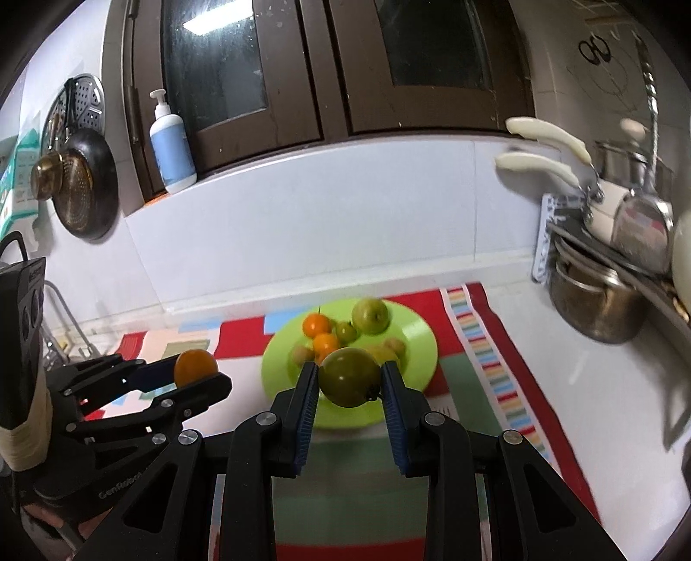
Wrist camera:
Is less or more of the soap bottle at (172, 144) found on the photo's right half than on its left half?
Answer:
less
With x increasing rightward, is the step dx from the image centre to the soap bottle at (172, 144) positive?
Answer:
no
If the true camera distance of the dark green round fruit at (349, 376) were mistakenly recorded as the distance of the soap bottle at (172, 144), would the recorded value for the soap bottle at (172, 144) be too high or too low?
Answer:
too low
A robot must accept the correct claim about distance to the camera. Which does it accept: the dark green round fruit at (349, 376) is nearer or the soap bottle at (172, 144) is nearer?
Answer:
the dark green round fruit is nearer
